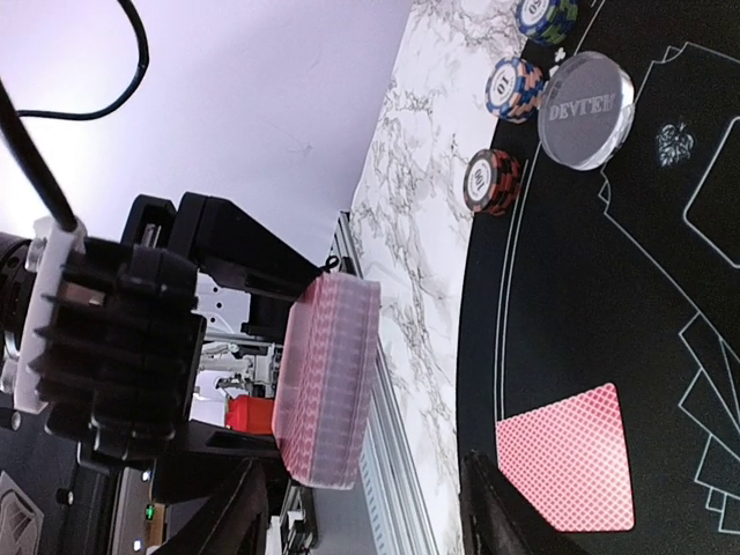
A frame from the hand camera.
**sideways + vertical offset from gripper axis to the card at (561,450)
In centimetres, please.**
right by 9.3 centimetres; down by 5.6 centimetres

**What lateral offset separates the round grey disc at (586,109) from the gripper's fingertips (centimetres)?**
right by 10.6 centimetres

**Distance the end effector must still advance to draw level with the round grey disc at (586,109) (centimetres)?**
around 11.3 centimetres

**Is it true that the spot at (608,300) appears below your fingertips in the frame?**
no

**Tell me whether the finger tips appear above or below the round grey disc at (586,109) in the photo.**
below

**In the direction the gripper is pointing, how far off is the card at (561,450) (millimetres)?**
around 44 millimetres

